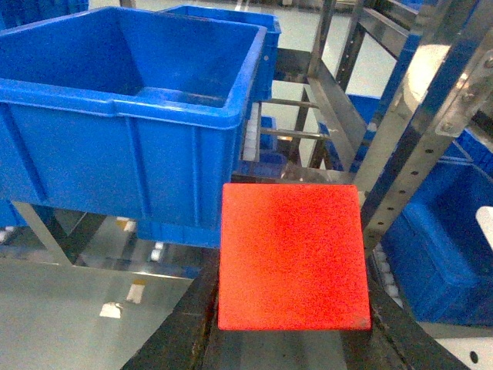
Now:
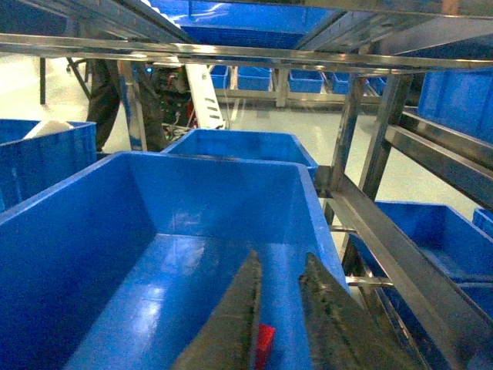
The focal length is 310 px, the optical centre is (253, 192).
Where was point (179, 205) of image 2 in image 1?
[161, 60]
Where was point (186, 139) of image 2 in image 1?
[174, 10]
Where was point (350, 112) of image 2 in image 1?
out of view
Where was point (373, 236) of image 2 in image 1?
[329, 108]
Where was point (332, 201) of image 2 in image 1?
[308, 87]
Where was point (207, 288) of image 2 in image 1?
hidden
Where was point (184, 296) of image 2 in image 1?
hidden
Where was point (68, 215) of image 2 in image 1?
[68, 44]
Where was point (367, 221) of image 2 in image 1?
[329, 98]
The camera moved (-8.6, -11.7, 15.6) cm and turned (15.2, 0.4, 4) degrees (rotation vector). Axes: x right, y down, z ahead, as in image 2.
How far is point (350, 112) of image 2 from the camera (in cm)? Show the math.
In image 1: out of view, so can't triangulate
Estimated depth ≈ 90.2 cm
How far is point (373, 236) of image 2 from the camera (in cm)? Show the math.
In image 1: (329, 108)
Lens distortion: small
Without the rotation = (329, 108) rotated by (-15.2, -0.4, -4) degrees = (321, 187)
Shift in x = 321 − 373 = -52 px
Pixels from centre = 321 − 253 = 68 px
Depth = (focal length × move right − pixels from centre × move ahead) ÷ shift = (310 × (-8.6) − 68 × 15.6) ÷ (-52) = (-2666 − 1060.8) ÷ (-52) = -3726.8 ÷ (-52) = 71.7 cm
